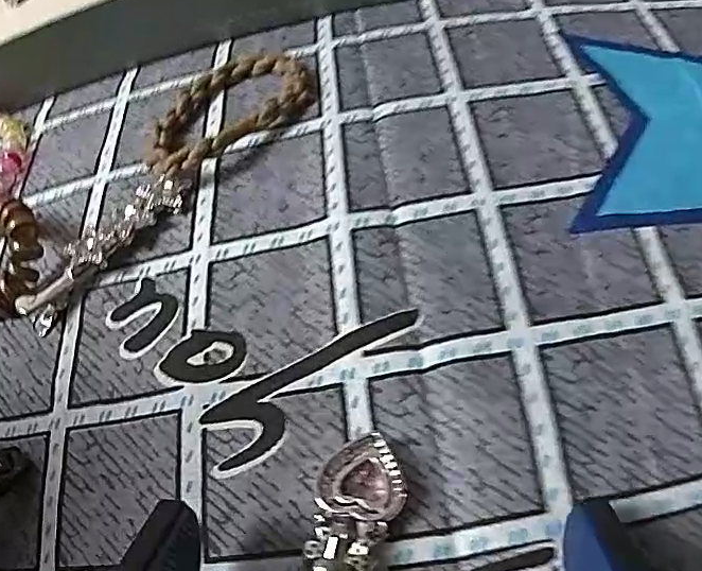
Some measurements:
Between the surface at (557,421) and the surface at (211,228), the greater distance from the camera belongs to the surface at (211,228).
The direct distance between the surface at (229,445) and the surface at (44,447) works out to 0.053 m.
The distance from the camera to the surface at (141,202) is 0.186 m.
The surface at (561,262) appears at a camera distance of 0.155 m.
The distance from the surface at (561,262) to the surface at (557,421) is 0.042 m.
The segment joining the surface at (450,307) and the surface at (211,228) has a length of 0.073 m.
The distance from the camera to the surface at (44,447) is 0.152 m.
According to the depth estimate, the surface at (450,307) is 0.153 m from the camera.
